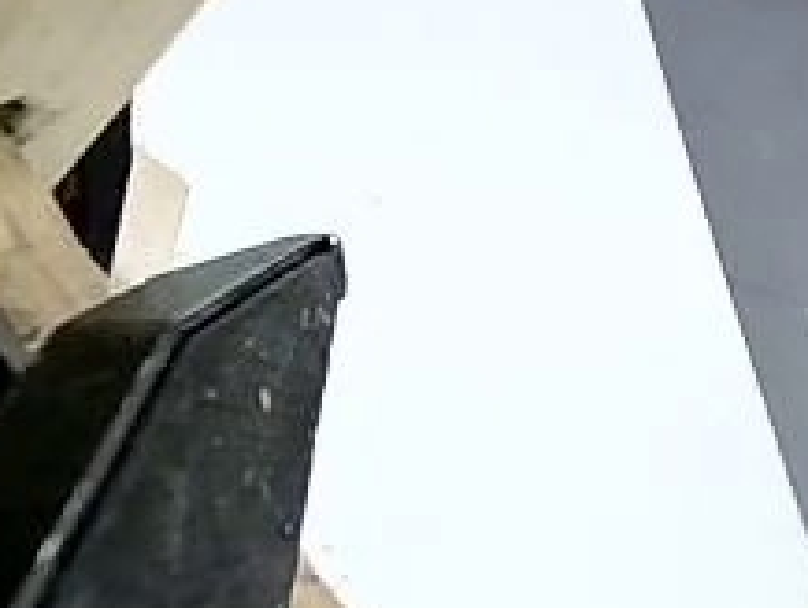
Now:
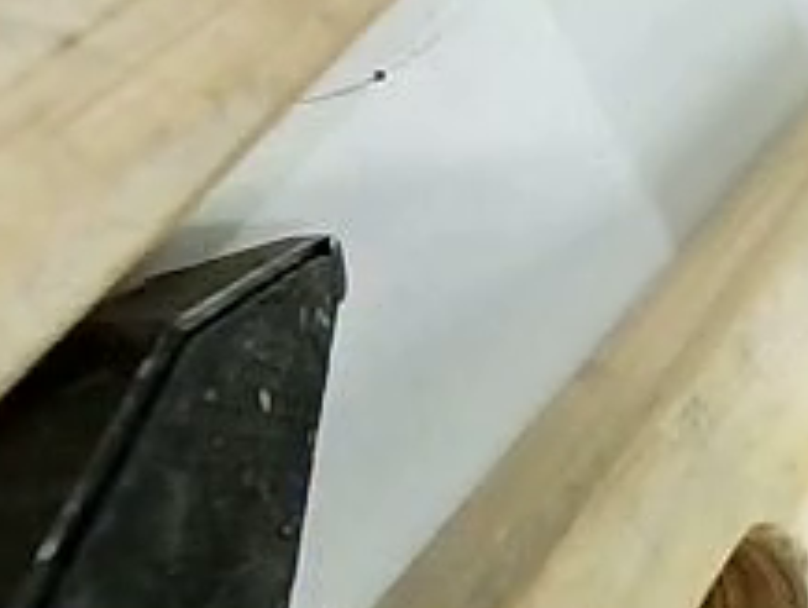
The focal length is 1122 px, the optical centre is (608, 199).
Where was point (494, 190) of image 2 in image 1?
out of view
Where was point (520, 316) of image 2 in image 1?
out of view
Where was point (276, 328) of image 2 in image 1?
on the gripper
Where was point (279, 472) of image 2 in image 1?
on the gripper
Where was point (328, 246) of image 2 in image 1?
on the gripper
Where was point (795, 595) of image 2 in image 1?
out of view
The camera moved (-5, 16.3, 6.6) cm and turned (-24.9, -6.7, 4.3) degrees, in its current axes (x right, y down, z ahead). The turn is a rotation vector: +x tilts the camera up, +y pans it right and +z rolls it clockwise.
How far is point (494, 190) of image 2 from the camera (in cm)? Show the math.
Same point in image 1: out of view, so can't triangulate
Estimated depth ~ 11.4 cm
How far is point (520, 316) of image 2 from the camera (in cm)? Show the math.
Same point in image 1: out of view, so can't triangulate
Estimated depth ~ 11.3 cm
